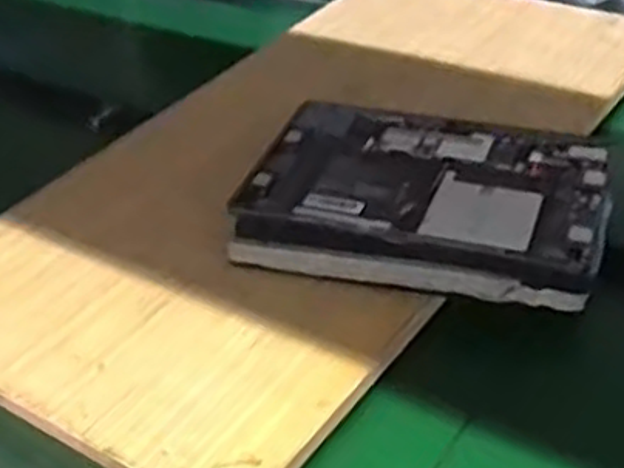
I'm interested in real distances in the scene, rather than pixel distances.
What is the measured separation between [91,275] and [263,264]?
0.12 m

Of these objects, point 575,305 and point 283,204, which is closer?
point 575,305

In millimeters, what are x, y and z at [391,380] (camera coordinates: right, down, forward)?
(53, 97, 614)

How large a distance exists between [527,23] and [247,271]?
0.47 metres

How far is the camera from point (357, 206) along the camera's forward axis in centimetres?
67.2

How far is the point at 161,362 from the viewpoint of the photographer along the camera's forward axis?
0.59 m

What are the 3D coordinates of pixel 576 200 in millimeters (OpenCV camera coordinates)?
(187, -24, 669)

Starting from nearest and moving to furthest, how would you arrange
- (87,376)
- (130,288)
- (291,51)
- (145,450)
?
(145,450) → (87,376) → (130,288) → (291,51)

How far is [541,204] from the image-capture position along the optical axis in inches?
26.13

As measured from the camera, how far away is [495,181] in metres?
0.69

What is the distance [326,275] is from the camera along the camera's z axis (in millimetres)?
631

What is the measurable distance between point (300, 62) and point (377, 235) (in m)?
0.31

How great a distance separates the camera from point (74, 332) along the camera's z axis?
2.028 ft

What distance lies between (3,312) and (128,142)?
0.23 meters

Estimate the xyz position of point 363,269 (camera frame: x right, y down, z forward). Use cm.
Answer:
(3.5, 2.4, 62.7)

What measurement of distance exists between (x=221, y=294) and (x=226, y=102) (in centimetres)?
25.7

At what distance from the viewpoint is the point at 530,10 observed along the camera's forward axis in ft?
3.23

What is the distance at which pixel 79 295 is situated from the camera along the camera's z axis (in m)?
0.64

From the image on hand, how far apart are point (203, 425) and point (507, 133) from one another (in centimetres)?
35.0

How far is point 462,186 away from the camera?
2.246 ft

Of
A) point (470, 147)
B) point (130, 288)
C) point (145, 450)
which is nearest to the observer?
point (145, 450)

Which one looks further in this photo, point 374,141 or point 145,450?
point 374,141

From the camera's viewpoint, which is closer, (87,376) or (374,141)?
(87,376)
